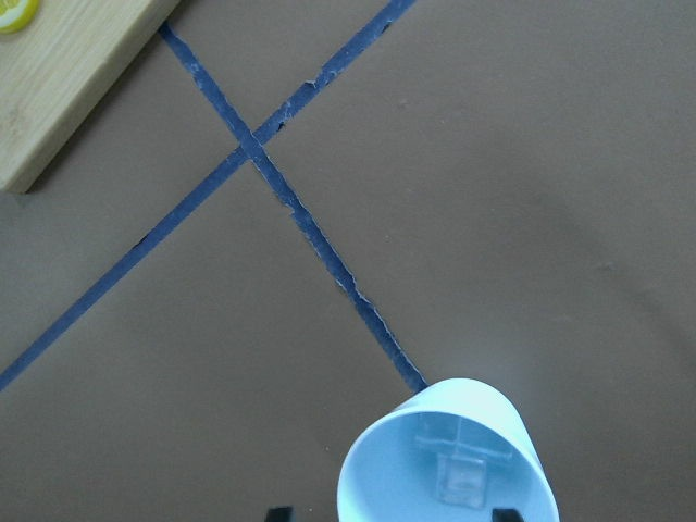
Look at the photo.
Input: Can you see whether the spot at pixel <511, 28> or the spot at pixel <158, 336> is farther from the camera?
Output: spot at pixel <158, 336>
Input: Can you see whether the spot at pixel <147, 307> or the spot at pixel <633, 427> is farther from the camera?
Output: spot at pixel <147, 307>
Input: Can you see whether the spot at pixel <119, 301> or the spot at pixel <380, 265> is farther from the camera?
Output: spot at pixel <119, 301>
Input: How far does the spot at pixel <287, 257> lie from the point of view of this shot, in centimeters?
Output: 28.4
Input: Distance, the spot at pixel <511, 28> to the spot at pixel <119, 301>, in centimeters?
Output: 27.7
